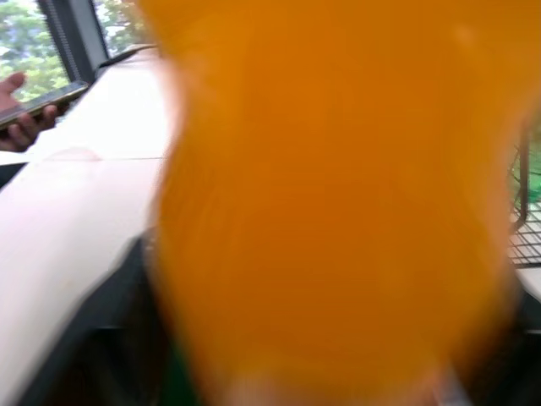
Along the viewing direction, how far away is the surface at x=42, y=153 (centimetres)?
about 36.2 centimetres
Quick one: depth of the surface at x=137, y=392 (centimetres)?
about 6.4 centimetres
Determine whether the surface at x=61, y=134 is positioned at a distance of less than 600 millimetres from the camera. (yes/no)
yes
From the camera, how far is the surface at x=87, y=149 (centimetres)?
about 35.9 centimetres
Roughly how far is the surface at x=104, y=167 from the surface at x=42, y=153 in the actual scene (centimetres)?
about 9.3 centimetres
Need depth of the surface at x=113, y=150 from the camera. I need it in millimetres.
about 353 millimetres
